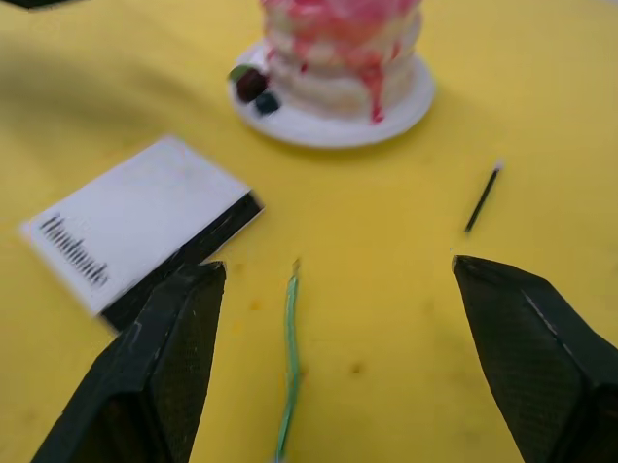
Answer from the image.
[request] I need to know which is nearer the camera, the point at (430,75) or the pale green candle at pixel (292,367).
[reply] the pale green candle at pixel (292,367)
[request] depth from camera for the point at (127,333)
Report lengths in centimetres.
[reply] 6.6 centimeters
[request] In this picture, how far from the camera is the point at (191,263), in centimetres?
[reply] 16.6 centimeters
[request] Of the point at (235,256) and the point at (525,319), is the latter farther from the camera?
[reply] no
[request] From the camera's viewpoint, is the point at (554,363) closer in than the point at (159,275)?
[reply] yes
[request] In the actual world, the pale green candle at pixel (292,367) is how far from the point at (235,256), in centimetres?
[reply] 5.7 centimeters
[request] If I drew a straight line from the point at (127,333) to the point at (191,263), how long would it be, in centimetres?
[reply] 10.2 centimeters
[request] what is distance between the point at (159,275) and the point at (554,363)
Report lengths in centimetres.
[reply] 14.1 centimeters
